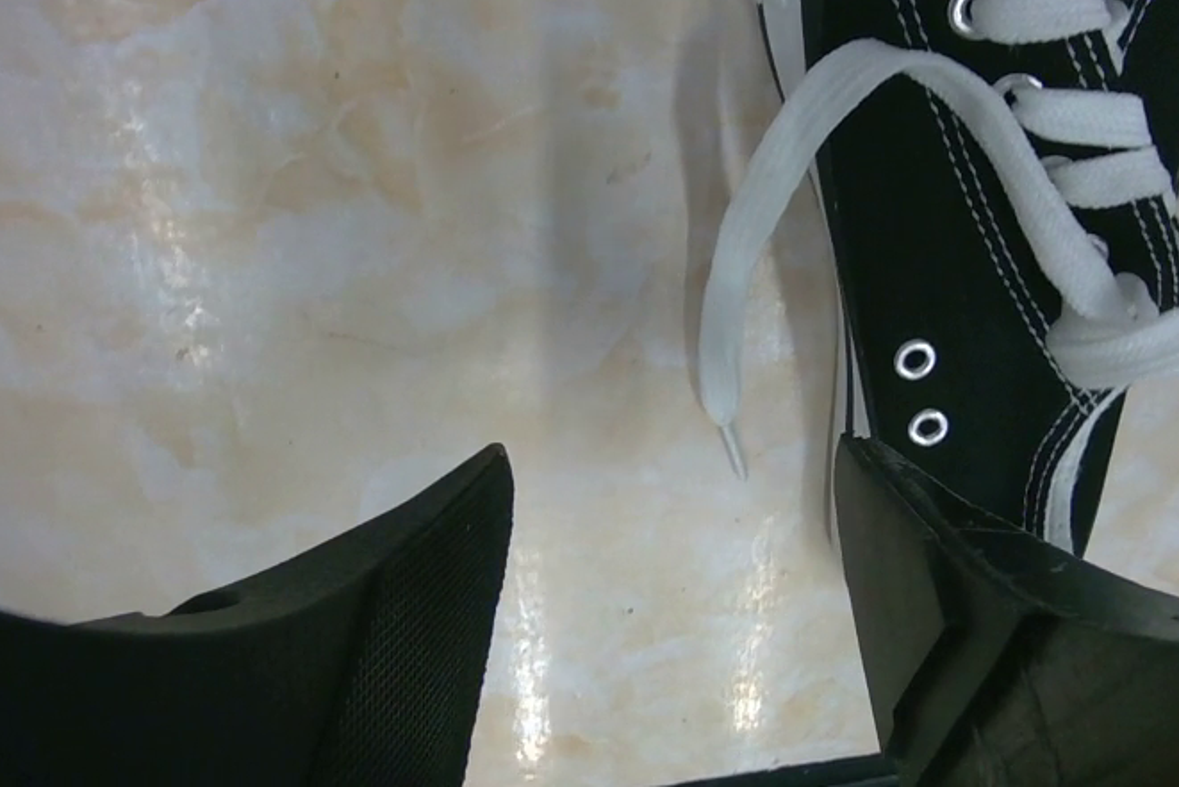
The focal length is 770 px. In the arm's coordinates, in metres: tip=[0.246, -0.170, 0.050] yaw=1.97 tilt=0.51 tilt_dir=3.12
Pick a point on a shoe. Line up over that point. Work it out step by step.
Shoe: pixel (989, 54)
Spot straight below the gripper: (646, 375)
Gap right in the image ≈ 0.050 m
Gap up in the image ≈ 0.073 m
Image right, in the arm's axes = (cos(yaw), sin(yaw)) = (cos(1.97), sin(1.97)) = (-0.389, 0.921)
Image up, in the arm's axes = (-sin(yaw), cos(yaw)) = (-0.921, -0.389)
Move = gap right * image right + gap up * image up = 0.050 * (-0.389, 0.921) + 0.073 * (-0.921, -0.389) = (-0.087, 0.018) m
Target = tip + move = (0.246, -0.170) + (-0.087, 0.018) = (0.159, -0.152) m
Distance to move = sqrt((-0.087)^2 + 0.018^2) = 0.089 m
Lined up before the move (within 0.02 m)? 0.089 >= 0.02, so no
